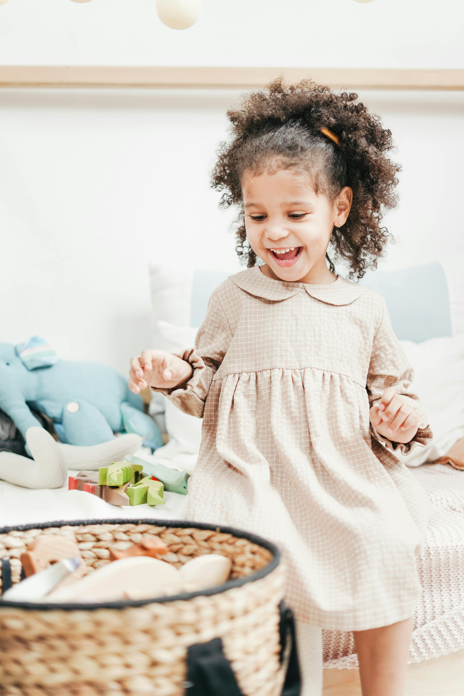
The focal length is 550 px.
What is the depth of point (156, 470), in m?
0.938
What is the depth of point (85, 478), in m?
0.947
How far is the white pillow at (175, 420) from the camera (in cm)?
115.8
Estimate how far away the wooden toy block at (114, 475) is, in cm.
91.2
